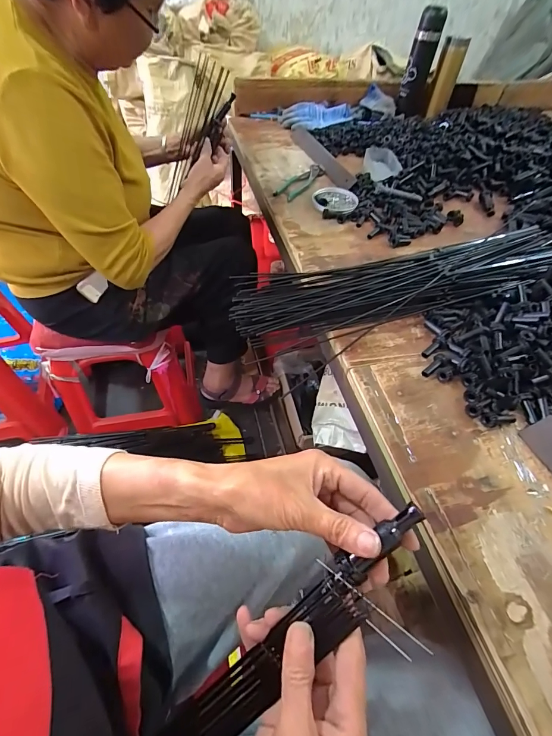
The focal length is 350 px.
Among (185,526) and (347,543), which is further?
(185,526)

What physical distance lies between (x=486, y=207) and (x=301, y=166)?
1.301 ft

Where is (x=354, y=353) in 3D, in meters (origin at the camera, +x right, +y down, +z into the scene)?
(0.104, -0.019, 0.476)

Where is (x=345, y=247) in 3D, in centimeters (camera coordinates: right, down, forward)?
(12.1, -21.0, 62.4)

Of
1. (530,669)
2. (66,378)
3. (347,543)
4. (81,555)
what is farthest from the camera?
(66,378)

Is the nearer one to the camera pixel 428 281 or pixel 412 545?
pixel 412 545

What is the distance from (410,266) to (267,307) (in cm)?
22.6

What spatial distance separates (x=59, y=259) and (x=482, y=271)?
0.705 m

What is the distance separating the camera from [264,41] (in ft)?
6.342

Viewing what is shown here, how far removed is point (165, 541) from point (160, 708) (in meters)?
0.142

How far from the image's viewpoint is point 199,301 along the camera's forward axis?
82.5cm

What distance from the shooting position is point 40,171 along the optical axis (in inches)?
19.65

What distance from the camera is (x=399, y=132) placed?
0.829 meters

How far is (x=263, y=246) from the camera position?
1136mm

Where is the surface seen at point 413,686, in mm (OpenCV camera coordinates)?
(127, 296, 333)

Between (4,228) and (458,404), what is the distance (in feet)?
2.449

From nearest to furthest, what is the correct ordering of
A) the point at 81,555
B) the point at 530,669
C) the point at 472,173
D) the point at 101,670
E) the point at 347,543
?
the point at 347,543, the point at 530,669, the point at 101,670, the point at 81,555, the point at 472,173

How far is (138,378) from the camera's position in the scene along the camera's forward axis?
1.297 metres

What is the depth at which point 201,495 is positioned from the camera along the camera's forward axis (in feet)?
0.858

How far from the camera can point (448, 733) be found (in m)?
0.300

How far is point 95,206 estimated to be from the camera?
1.777ft

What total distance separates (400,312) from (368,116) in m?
0.784

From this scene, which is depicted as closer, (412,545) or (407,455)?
(412,545)
